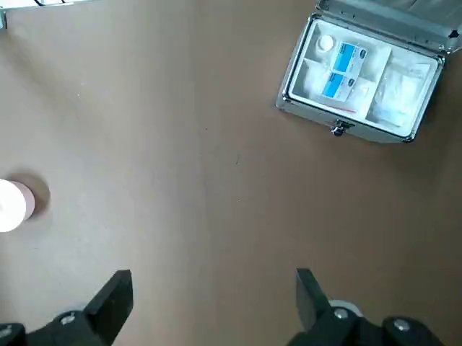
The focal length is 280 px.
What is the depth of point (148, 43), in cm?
60.8
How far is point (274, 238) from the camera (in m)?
0.64
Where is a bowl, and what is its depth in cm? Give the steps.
Pixel: (14, 204)
Edges: (17, 182), (17, 226)
Apparent size = 226 - 182 = 44 px
Physical size ≈ 10.2 cm
Depth = focal length · physical size / apparent size = 280 · 10.2 / 44 = 64.9 cm
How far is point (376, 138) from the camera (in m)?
0.56
